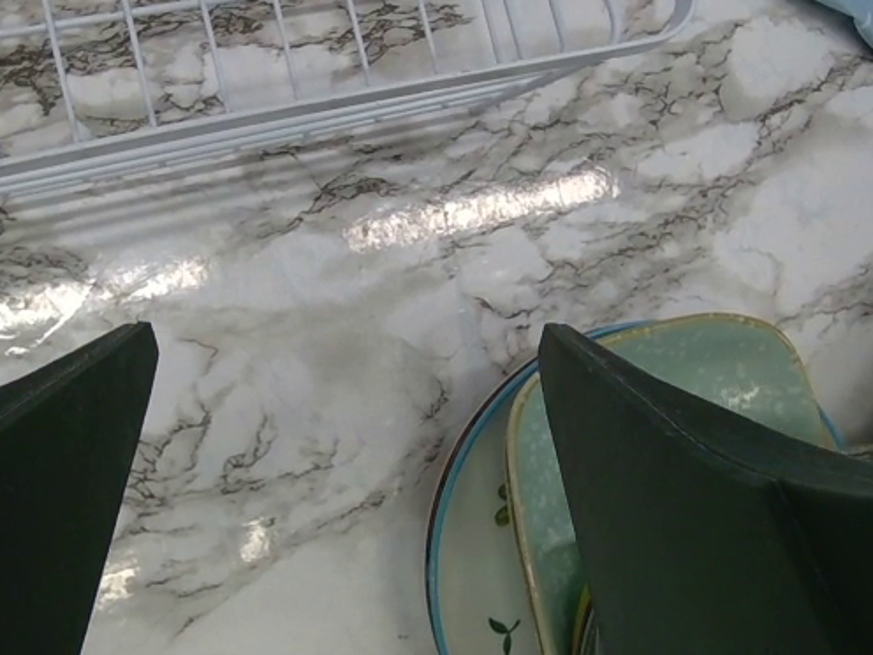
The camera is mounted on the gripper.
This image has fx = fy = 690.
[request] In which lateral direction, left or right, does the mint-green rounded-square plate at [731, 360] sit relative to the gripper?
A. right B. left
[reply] A. right
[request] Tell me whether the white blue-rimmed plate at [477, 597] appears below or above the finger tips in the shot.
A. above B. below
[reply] B. below
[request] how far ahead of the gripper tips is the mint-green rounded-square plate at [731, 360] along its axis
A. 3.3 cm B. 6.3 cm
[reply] B. 6.3 cm
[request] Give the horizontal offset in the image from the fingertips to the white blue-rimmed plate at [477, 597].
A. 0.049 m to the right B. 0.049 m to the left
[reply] A. 0.049 m to the right
